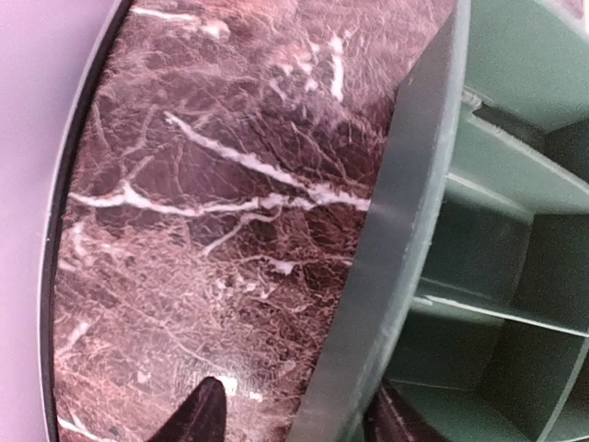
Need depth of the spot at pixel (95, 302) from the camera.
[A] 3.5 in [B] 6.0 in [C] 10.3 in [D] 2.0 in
B
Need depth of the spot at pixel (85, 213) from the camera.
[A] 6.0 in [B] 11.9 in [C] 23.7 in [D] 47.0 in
A
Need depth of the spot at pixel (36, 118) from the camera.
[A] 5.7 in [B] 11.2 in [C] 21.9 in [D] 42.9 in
A
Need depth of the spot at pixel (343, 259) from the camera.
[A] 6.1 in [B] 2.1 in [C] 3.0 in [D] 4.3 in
A
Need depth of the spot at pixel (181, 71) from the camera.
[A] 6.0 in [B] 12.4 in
A
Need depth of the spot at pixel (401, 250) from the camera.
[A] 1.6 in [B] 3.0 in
B
